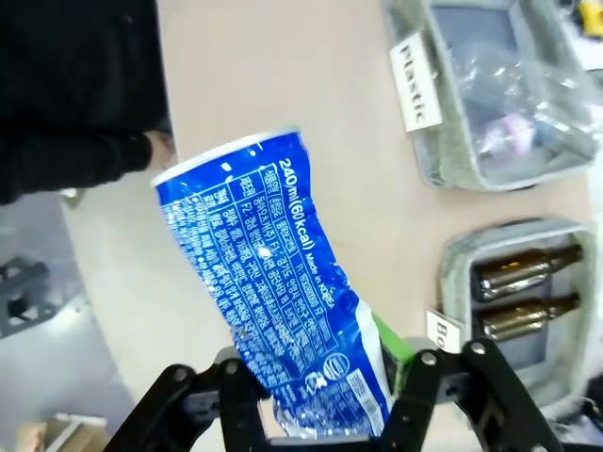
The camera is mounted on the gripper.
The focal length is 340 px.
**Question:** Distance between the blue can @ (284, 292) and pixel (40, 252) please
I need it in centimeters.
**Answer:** roughly 194.8 centimeters

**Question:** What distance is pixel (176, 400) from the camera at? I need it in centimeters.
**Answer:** roughly 9.2 centimeters

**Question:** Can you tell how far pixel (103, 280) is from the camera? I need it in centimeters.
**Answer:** roughly 143.7 centimeters

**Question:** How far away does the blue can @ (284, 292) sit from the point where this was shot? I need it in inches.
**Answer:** roughly 3.8 inches

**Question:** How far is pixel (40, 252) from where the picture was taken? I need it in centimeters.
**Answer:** roughly 144.7 centimeters

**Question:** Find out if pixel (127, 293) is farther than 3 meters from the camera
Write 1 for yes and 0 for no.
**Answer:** 0

